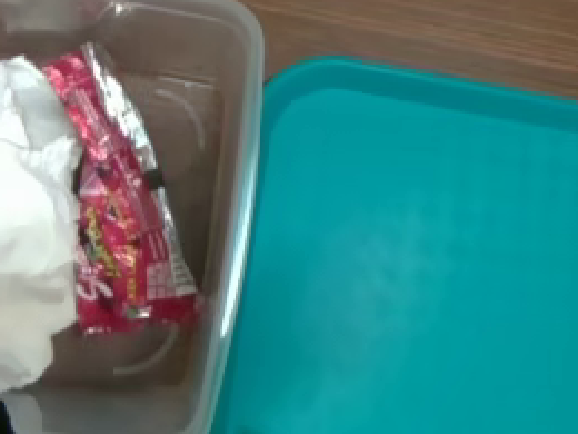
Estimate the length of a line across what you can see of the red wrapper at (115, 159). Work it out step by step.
Physical size ~ 12.8 cm
Endpoints: (100, 57), (140, 323)
Size in the image = sqrt((140 - 100)**2 + (323 - 57)**2) = 269 px
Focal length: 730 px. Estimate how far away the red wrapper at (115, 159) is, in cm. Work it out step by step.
Depth = focal length * physical size / size in the image = 730 * 12.8 / 269 = 34.7 cm
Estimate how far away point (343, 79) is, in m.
0.396
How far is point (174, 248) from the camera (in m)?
0.355
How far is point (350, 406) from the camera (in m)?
0.378
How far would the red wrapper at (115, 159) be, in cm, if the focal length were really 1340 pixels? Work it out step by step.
Depth = focal length * physical size / size in the image = 1340 * 12.8 / 269 = 63.8 cm
